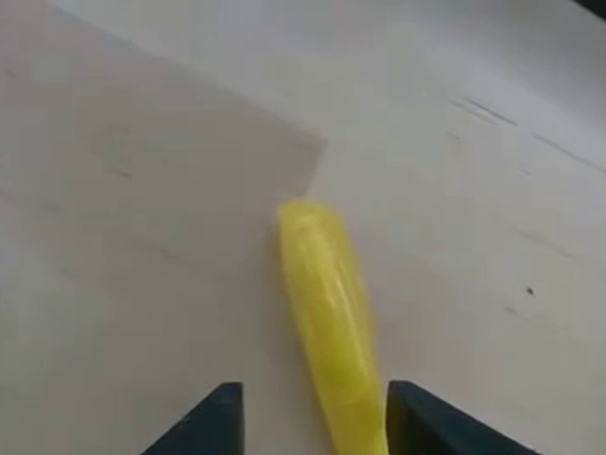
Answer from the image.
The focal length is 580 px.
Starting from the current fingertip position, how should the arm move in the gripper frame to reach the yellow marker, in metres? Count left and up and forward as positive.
(0.000, 0.022, 0.023)

